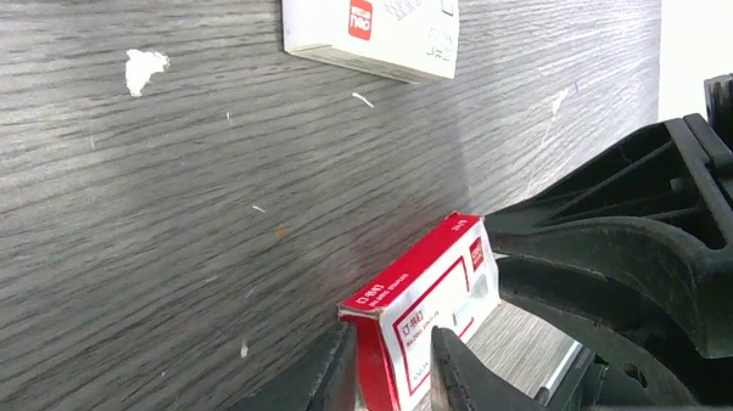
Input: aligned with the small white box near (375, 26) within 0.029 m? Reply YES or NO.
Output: NO
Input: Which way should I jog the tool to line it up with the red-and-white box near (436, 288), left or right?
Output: Right
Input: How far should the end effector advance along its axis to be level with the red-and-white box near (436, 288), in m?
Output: About 0.018 m
